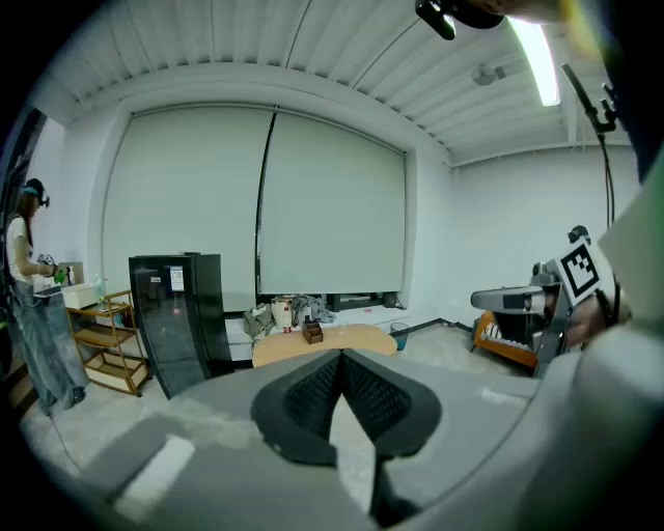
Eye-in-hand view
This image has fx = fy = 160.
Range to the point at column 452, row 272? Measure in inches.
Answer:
roughly 88.1 in
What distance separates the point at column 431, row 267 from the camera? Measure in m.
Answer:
roughly 2.020 m
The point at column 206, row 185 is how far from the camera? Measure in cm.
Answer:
roughly 100.7 cm
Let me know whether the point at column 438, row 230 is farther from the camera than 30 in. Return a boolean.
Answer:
true
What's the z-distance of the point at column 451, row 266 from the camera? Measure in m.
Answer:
roughly 2.246 m
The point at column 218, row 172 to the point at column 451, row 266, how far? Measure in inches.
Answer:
roughly 129.2 in
